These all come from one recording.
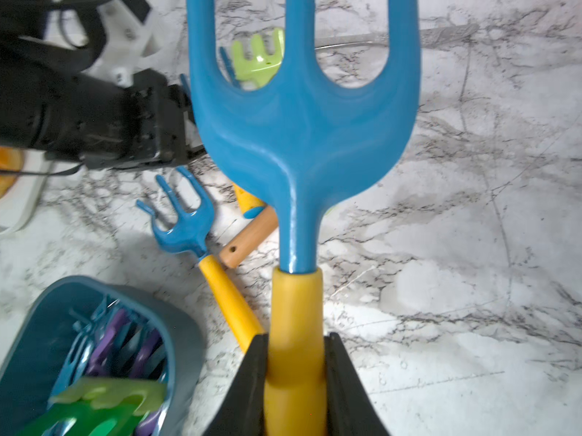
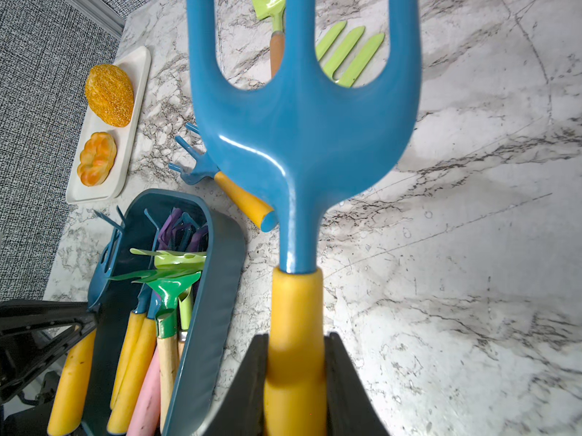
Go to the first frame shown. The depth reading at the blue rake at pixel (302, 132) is 0.07 m.
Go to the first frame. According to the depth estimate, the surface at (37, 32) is 0.12 m from the camera.
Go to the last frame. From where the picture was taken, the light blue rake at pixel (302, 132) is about 0.07 m away.
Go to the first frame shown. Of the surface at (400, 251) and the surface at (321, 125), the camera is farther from the surface at (400, 251).
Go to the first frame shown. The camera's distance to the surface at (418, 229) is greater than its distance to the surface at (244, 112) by 0.16 m.
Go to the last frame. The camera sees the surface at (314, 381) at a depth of 0.07 m.
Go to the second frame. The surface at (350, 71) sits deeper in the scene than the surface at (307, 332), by 0.19 m.
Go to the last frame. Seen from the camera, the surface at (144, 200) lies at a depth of 0.30 m.
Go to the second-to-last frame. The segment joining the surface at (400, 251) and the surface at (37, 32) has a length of 0.29 m.
